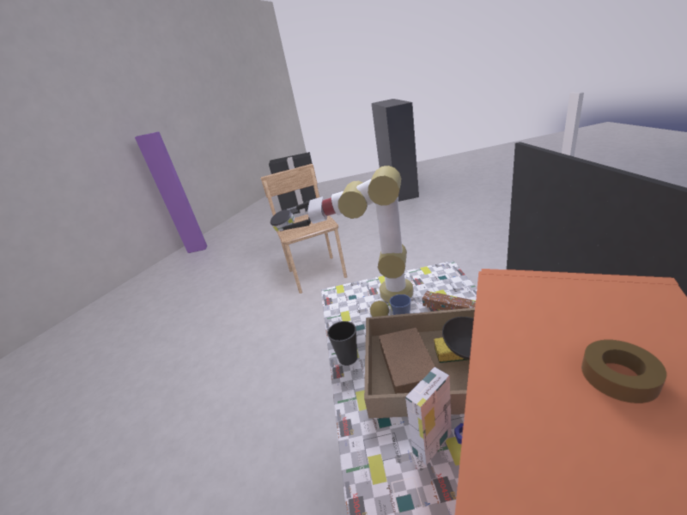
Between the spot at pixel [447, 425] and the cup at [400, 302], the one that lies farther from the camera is the cup at [400, 302].
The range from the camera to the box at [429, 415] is 66.3 centimetres.
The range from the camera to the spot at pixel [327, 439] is 152.7 centimetres.
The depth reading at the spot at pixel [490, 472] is 26.8 centimetres.
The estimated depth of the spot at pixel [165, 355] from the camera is 224.6 centimetres.
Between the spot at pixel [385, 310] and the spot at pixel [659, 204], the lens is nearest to the spot at pixel [659, 204].
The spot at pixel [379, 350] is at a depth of 102.8 centimetres.
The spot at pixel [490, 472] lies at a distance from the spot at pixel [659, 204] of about 79.7 centimetres.
